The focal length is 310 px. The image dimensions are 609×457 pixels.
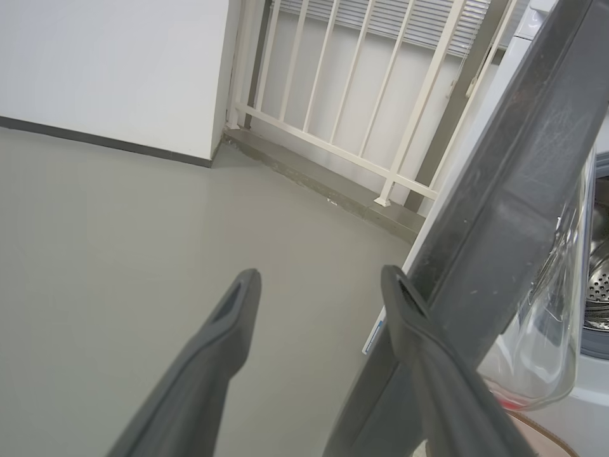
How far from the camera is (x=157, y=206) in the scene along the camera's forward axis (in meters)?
0.906

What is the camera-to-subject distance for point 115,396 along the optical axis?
0.475 metres

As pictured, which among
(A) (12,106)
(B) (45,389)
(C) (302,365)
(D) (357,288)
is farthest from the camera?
(A) (12,106)

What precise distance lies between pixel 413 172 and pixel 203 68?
32.30 inches

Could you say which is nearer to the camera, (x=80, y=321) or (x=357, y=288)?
(x=80, y=321)

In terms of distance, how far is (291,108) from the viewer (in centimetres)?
127.1

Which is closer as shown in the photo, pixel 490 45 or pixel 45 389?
pixel 45 389

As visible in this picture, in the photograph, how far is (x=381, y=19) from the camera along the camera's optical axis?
988 mm

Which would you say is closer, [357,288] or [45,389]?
[45,389]

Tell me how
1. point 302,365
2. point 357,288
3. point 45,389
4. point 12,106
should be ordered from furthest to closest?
point 12,106 > point 357,288 > point 302,365 > point 45,389

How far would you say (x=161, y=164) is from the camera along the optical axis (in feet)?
3.767

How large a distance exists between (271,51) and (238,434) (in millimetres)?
1275

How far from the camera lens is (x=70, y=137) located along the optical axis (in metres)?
1.117

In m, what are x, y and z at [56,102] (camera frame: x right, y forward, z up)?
(-0.845, 1.081, 0.431)

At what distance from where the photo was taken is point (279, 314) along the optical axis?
2.307 feet

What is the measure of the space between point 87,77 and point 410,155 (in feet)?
3.710

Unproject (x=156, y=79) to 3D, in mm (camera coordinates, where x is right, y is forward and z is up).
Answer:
(-508, 1079, 511)

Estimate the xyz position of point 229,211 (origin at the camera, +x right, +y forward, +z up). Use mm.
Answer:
(-235, 994, 52)

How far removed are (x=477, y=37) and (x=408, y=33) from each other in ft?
0.694

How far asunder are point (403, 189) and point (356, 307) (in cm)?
56.1

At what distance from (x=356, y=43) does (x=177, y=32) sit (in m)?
0.595

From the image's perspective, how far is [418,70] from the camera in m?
0.976

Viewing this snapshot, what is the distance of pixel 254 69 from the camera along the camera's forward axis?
4.271 feet
